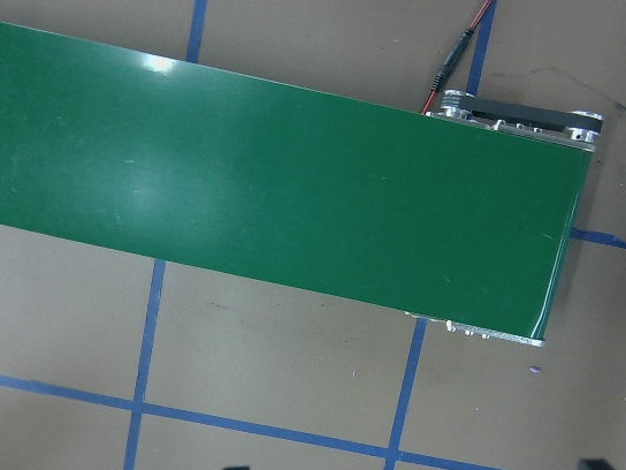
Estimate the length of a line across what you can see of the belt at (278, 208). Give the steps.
True size ≈ 14.6 cm
Edges: (267, 281), (298, 87)
Size in the image = √((298 − 267)² + (281 − 87)²) = 196 px
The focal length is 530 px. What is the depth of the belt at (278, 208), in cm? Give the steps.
Distance from the camera = focal length × true size / size in the image = 530 × 14.6 / 196 = 39.5 cm
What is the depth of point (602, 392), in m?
0.501
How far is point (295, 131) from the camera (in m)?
0.398
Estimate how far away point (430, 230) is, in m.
0.407
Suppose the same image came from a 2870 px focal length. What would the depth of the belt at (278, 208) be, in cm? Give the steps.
Distance from the camera = focal length × true size / size in the image = 2870 × 14.6 / 196 = 213.8 cm
